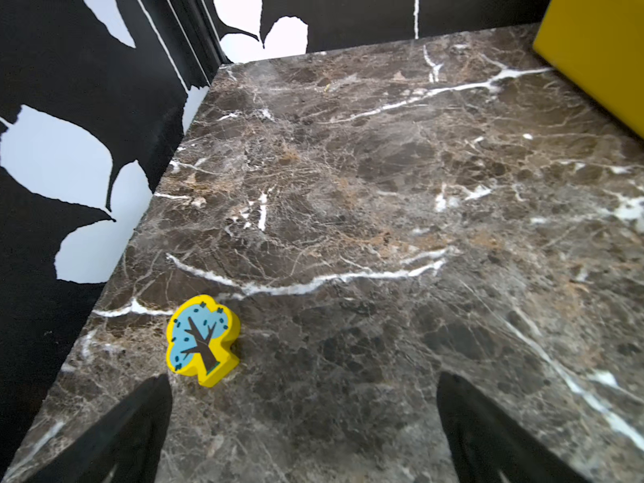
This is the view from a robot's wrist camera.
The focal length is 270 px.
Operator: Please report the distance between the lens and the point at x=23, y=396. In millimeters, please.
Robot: 201 mm
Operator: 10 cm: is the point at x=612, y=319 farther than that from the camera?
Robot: yes
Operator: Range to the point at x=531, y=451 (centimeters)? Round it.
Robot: 7 cm
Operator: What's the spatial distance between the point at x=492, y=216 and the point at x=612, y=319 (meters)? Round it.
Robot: 0.08 m
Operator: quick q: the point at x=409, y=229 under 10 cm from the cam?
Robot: no
